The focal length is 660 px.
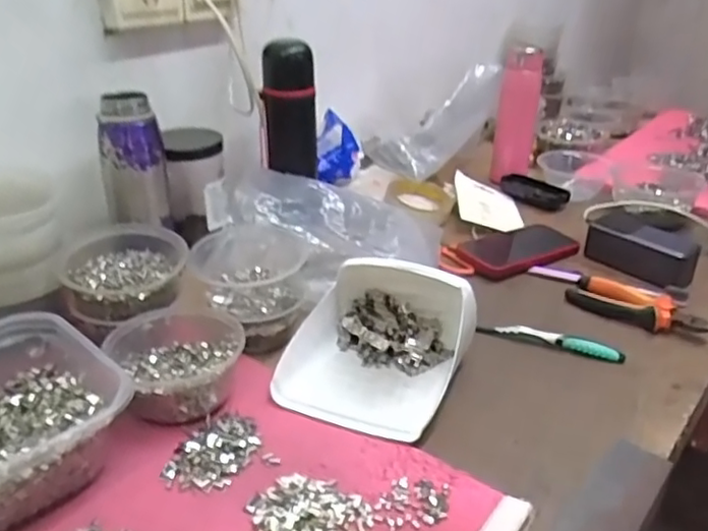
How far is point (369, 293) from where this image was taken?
2.237ft

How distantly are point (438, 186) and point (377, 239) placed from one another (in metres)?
0.230

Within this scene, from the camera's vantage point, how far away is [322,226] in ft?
2.523

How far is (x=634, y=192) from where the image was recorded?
36.26 inches

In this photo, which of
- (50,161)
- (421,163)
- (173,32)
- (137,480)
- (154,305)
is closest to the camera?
(137,480)

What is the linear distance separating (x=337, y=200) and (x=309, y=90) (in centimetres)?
14.1

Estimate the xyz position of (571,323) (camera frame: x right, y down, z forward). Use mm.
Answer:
(244, 66, 727)

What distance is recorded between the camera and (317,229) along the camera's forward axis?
760 mm

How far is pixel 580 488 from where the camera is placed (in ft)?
1.650

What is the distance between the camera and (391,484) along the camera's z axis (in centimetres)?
49.7

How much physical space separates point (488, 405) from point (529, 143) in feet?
2.367

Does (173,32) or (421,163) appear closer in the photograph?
(173,32)

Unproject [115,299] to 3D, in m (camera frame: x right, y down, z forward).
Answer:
(-0.215, 0.031, 0.603)

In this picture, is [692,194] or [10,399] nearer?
[10,399]

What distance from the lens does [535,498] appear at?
19.73 inches

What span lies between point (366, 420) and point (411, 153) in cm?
52.3

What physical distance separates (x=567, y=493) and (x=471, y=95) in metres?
0.737

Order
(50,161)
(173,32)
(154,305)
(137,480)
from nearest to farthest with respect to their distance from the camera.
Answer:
(137,480), (154,305), (50,161), (173,32)

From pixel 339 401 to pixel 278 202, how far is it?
26.4cm

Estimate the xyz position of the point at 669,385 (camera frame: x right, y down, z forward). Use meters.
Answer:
(0.306, 0.116, 0.624)

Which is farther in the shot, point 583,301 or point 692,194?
point 692,194

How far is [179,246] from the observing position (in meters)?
0.662

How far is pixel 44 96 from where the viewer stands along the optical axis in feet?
2.219
